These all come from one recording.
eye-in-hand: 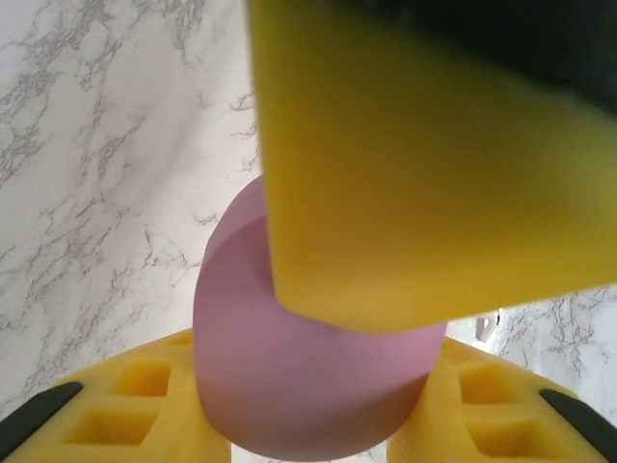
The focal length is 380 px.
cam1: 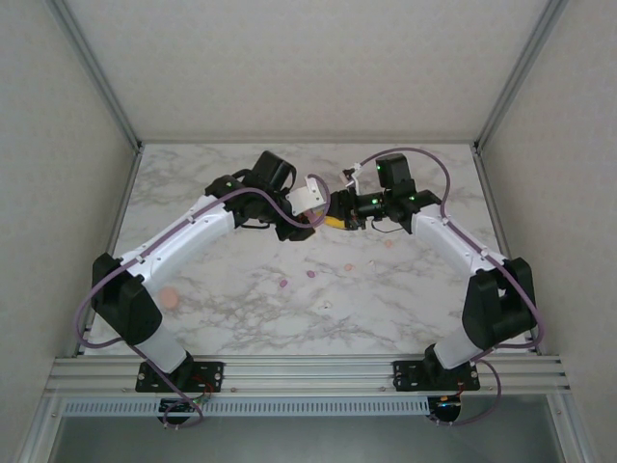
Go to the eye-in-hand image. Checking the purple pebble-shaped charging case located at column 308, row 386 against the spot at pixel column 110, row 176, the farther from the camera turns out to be the spot at pixel column 110, row 176.
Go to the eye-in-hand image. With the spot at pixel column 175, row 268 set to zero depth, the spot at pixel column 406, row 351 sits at -23.9 cm.
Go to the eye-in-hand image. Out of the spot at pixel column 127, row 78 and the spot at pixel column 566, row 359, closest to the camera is the spot at pixel column 566, row 359.
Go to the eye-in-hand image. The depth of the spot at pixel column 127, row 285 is 30.0 cm.
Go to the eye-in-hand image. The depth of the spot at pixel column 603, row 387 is 28.0 cm.
